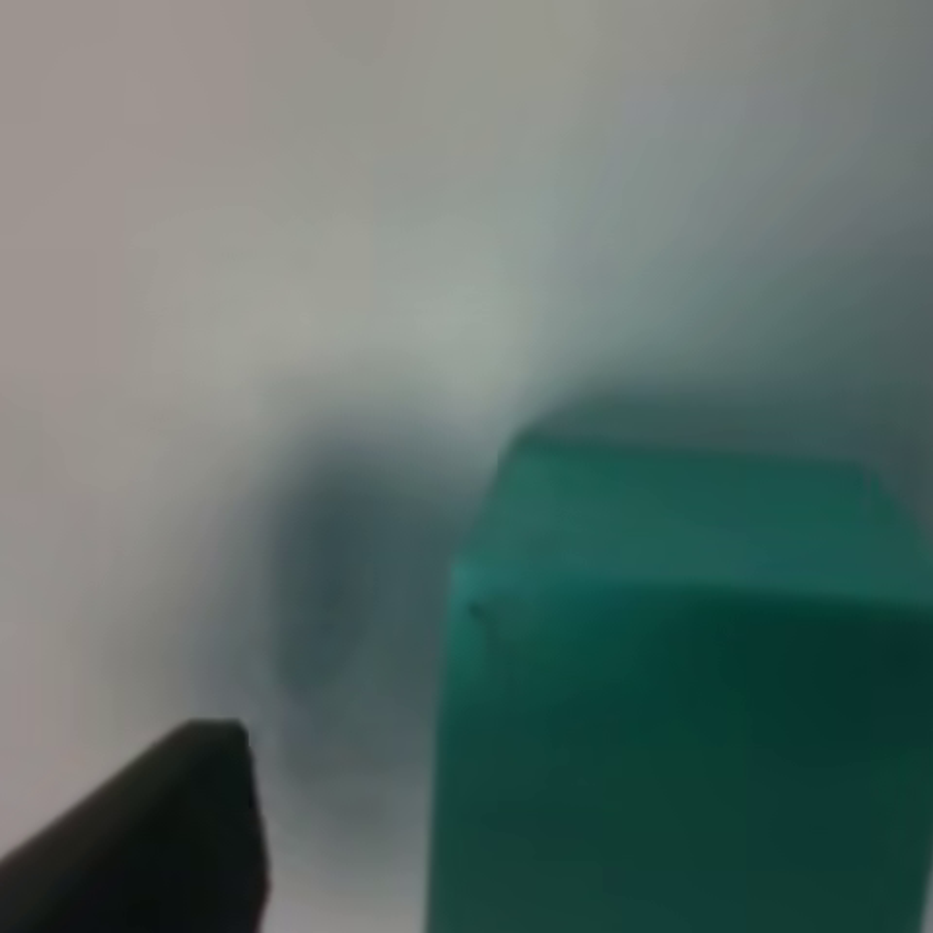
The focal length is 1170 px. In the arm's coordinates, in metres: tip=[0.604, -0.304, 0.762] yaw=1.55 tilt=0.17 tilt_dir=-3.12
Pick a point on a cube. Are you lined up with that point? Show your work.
Cube: at (702, 681)
Spot straight below the gripper: (663, 774)
Gap right in the image ≈ 0.003 m
Gap up in the image ≈ 0.017 m
Image right, in the arm's axes = (cos(yaw), sin(yaw)) = (cos(1.55), sin(1.55)) = (0.021, 1.000)
Image up, in the arm's axes = (-sin(yaw), cos(yaw)) = (-1.000, 0.021)
Move = gap right · image right + gap up · image up = 0.003 · (0.021, 1.000) + 0.017 · (-1.000, 0.021) = (-0.017, 0.003) m
New position = tip + move = (0.604, -0.304) + (-0.017, 0.003) = (0.587, -0.301) m
Length of the move = √((-0.017)² + 0.003²) = 0.017 m
Lined up (within 0.02 m)? 0.017 < 0.02, so yes
